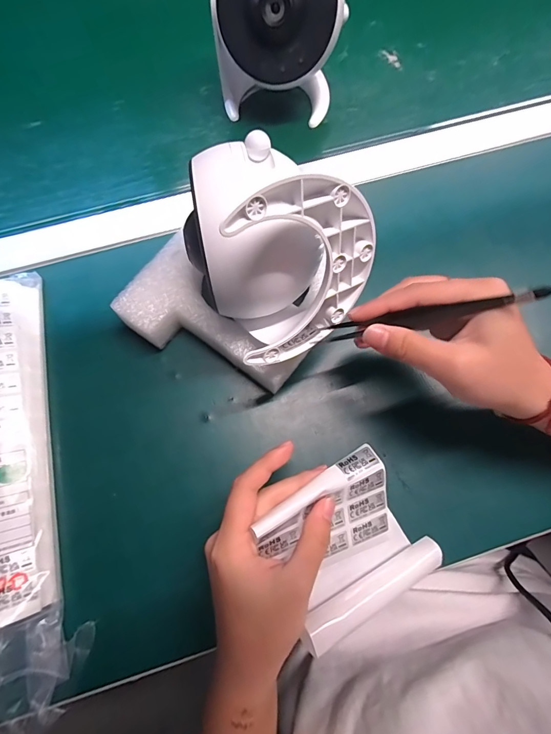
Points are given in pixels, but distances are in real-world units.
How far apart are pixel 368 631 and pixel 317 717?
0.093m

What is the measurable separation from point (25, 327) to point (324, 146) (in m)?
0.343

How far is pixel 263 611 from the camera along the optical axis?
0.215 meters

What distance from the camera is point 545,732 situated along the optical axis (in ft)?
0.590

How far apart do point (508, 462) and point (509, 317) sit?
140 millimetres

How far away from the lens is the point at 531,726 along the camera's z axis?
0.608 feet

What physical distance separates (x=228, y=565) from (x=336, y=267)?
0.636ft

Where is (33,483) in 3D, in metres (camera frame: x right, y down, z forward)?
(-0.183, 0.088, 0.280)

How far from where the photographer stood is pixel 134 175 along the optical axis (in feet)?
1.258

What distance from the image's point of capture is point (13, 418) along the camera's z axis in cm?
28.9

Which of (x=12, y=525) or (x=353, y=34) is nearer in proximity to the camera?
(x=12, y=525)

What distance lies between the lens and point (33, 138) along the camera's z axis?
39.5 centimetres

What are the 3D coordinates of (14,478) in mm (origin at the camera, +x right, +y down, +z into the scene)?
(-193, 83, 273)

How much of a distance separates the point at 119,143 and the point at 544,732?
556 mm

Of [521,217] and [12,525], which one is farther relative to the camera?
[521,217]

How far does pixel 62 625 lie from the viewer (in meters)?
0.260

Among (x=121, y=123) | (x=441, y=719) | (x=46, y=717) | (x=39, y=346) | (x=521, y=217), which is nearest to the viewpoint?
(x=441, y=719)

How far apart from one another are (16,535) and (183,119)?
0.427m

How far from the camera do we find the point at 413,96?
0.415m

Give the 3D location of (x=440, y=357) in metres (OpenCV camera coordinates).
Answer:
(0.095, -0.006, 0.214)

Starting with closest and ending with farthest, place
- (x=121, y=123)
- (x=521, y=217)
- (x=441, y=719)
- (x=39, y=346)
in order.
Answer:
(x=441, y=719) < (x=39, y=346) < (x=521, y=217) < (x=121, y=123)

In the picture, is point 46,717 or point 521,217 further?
point 521,217

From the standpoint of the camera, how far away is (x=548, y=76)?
0.414 metres
